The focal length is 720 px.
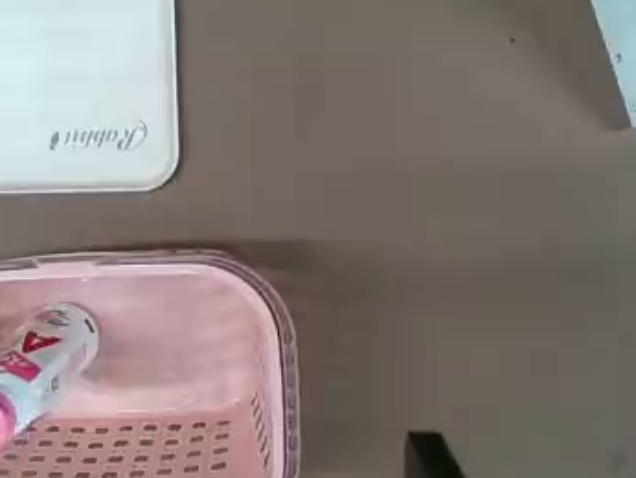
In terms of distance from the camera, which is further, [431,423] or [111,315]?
[431,423]

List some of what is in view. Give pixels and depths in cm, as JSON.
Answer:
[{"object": "bottle", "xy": [22, 374], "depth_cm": 48.0}, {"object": "basket", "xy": [265, 366], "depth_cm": 50.9}]

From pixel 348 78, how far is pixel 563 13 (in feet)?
0.621

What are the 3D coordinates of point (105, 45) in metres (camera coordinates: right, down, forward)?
(-0.183, -0.168, 0.595)

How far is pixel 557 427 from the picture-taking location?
68.0 centimetres

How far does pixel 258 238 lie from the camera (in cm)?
63.3

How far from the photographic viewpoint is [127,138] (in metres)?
0.609

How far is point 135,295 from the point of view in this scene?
24.73 inches

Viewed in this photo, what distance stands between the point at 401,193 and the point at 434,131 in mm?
61

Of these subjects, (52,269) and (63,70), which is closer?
(52,269)

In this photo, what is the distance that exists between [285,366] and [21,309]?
0.291m

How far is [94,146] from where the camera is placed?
1.996ft

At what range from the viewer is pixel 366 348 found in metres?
0.656

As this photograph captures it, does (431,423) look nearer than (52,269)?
No

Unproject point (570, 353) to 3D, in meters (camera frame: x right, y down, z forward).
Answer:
(0.224, 0.102, 0.670)

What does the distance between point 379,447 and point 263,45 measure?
378 mm

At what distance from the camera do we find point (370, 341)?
65.6cm

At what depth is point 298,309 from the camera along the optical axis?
646 millimetres
